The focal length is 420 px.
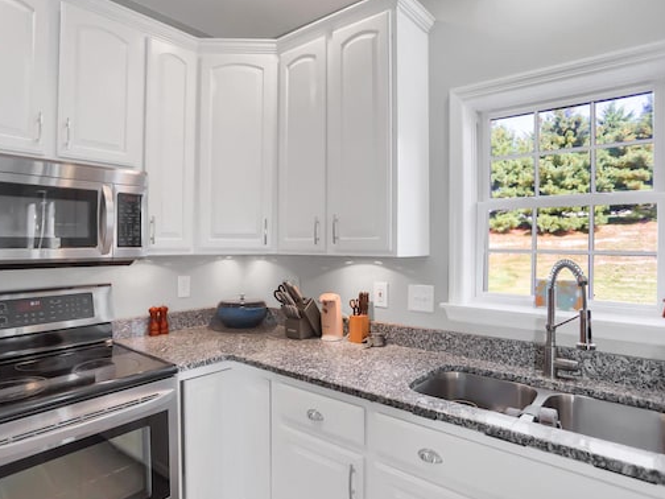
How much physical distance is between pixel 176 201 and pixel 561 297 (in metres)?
1.80

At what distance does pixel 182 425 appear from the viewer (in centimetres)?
175

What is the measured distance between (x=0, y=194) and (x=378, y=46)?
64.5 inches

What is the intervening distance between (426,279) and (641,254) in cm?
83

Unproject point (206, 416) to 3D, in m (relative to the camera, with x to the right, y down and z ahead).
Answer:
(-0.56, 0.74, 1.83)

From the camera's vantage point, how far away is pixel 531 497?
3.94 feet

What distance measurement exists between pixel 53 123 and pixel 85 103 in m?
0.16

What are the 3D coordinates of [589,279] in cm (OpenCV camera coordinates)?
(105, 12, 184)

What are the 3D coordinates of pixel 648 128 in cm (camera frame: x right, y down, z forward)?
(120, -46, 174)

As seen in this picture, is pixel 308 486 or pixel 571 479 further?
pixel 308 486

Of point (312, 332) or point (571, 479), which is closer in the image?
point (571, 479)

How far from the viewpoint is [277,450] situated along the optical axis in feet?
5.80

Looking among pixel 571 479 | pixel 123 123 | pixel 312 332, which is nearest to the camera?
pixel 571 479

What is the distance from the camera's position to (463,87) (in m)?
1.97

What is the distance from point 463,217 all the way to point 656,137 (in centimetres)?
74

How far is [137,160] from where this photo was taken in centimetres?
194

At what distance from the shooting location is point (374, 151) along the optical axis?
1.92m

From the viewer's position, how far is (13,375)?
59.6 inches

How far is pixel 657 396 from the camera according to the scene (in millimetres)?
1502

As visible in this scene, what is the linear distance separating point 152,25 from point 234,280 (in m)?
1.47

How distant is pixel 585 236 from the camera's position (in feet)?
6.10

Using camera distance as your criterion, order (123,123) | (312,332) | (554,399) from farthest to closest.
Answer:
1. (312,332)
2. (123,123)
3. (554,399)

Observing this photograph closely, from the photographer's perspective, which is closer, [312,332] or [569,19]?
[569,19]
